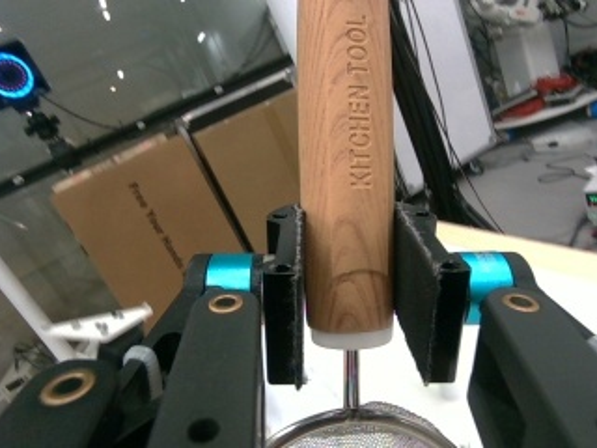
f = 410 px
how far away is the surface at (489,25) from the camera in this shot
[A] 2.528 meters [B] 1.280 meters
[A] 2.528 meters
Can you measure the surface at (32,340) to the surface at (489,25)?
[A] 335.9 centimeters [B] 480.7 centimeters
[A] 335.9 centimeters
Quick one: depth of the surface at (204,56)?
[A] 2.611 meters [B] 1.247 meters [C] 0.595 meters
[A] 2.611 meters
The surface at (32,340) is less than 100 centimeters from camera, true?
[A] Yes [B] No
[B] No
